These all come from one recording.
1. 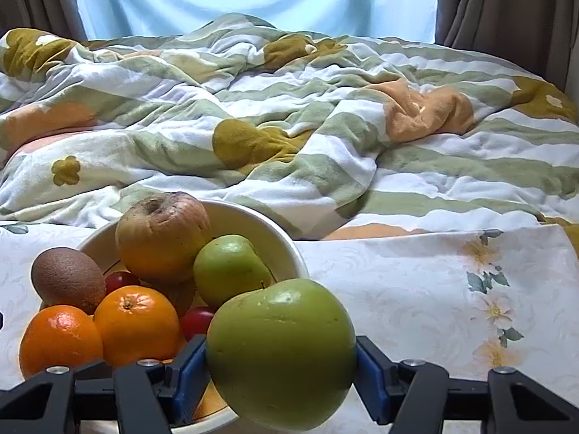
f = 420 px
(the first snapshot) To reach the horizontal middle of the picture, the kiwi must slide right.
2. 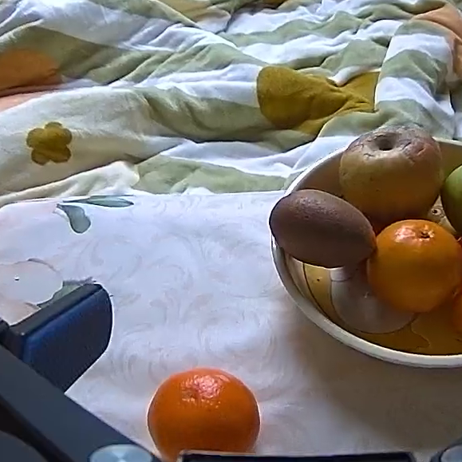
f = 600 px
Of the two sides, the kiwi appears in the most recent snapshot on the right.
